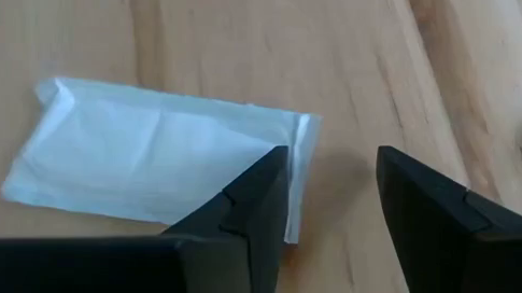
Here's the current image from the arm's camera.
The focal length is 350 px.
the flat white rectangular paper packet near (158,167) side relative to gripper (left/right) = left
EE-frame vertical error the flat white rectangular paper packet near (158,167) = 4 mm down
